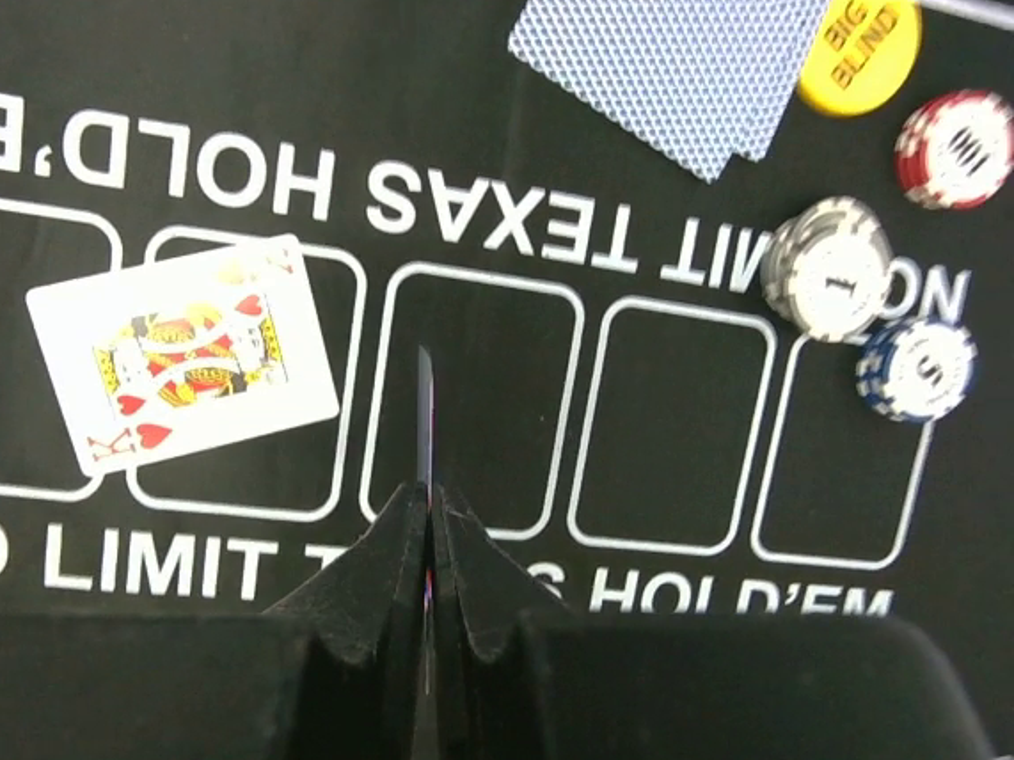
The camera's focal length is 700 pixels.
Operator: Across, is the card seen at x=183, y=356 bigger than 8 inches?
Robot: No.
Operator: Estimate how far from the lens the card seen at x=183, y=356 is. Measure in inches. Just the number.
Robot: 9
